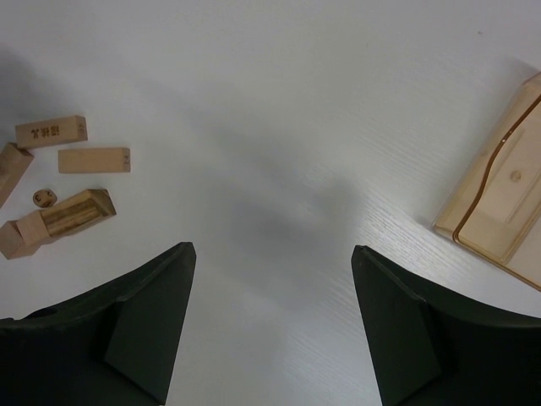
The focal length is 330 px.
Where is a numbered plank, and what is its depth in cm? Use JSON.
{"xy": [64, 130], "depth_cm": 34.5}
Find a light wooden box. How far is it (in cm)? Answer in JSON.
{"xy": [489, 216], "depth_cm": 29.3}
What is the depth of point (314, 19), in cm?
31.3
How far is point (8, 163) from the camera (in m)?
0.357
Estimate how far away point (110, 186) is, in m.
0.352
